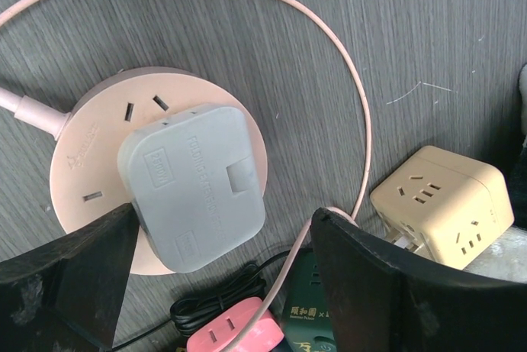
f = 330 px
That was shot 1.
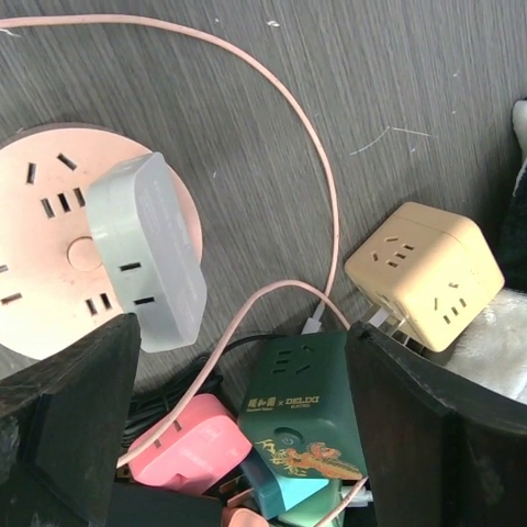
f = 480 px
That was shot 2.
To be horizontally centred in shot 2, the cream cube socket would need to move left.
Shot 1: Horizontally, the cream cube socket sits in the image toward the right.
